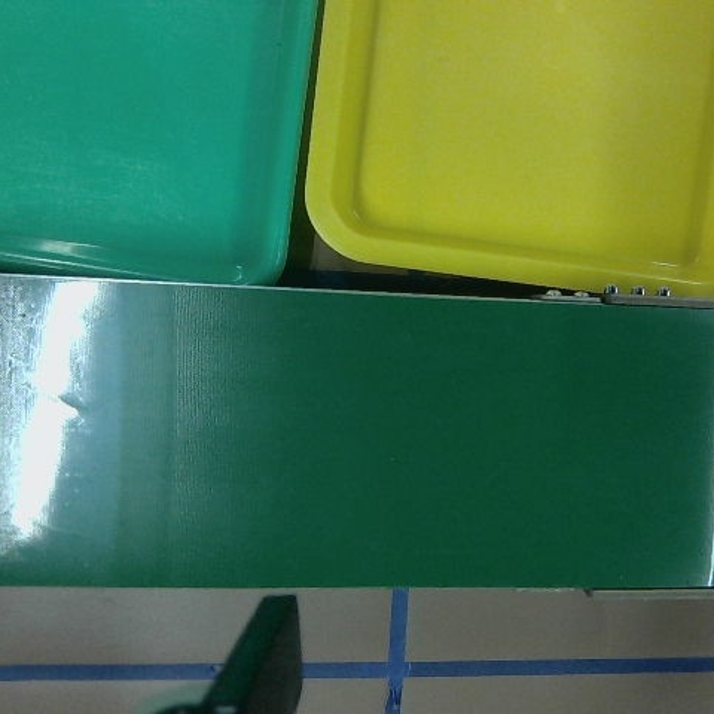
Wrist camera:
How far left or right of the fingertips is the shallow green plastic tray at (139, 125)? 188 millimetres to the left, approximately.
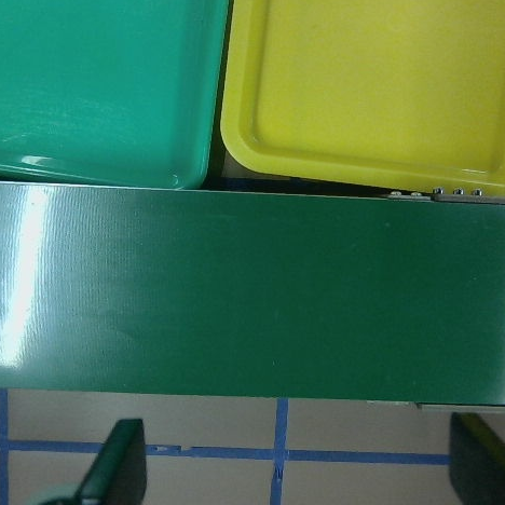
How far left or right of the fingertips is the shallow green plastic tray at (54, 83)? 178 millimetres to the left, approximately.
